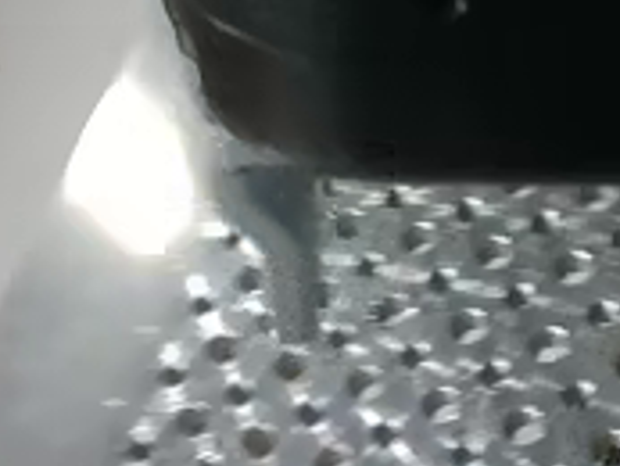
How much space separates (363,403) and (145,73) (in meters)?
0.133

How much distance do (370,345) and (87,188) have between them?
10.5 centimetres

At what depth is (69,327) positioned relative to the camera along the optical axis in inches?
11.76

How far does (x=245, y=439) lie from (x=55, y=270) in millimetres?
82

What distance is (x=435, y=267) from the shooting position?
26.7 centimetres

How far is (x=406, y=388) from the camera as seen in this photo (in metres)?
0.254

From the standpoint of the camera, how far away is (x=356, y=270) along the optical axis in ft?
0.903

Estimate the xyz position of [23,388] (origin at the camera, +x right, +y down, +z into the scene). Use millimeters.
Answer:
(-75, 41, 295)

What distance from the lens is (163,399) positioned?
27.7cm

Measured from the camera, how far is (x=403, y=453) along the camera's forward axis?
24.6 cm

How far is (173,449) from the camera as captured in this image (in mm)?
268

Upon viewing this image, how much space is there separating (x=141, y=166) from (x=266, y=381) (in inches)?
3.23

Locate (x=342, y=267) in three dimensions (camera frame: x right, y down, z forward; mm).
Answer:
(8, 9, 277)

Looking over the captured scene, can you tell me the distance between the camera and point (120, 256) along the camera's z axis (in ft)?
0.997

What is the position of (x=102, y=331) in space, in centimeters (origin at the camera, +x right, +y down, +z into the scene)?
(-5.4, 2.6, 29.4)

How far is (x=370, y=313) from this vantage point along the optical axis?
268 millimetres

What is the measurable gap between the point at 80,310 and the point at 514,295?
0.390 ft
